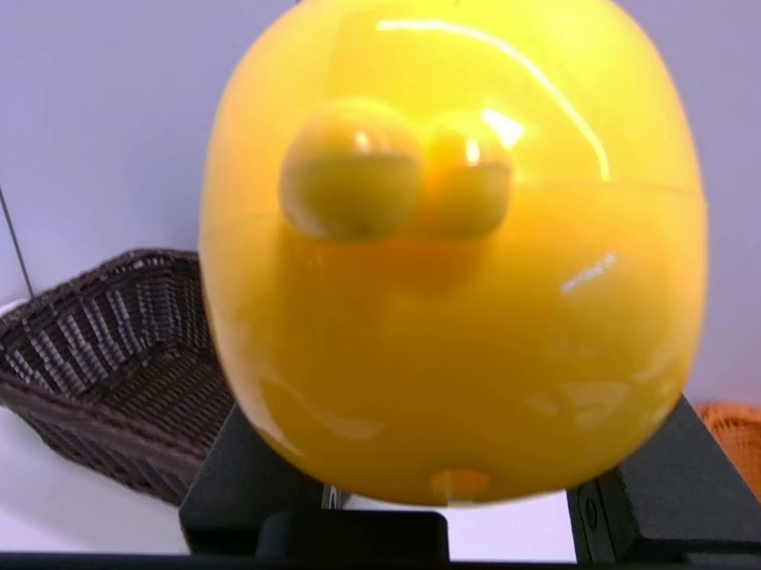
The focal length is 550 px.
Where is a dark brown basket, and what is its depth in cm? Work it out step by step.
Position in the image: (93, 359)
Endpoints: (52, 449), (161, 249)
Size in the image = √((161 − 52)² + (449 − 249)²) = 228 px
Real size ≈ 18.7 cm
Depth = focal length × real size / size in the image = 550 × 18.7 / 228 = 45.1 cm
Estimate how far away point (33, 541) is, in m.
0.364
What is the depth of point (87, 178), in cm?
53.5
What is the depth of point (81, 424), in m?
0.305
